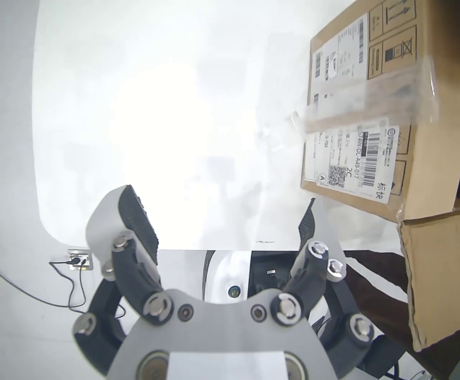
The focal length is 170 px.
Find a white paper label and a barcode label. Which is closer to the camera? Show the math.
White paper label: pixel (353, 160), depth ≈ 20.2 cm
Barcode label: pixel (374, 138), depth ≈ 17.4 cm
Compare the depths: 17.4 < 20.2
Answer: barcode label
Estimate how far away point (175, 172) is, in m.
0.26
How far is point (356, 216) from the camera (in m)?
0.35
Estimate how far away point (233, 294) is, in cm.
63.1
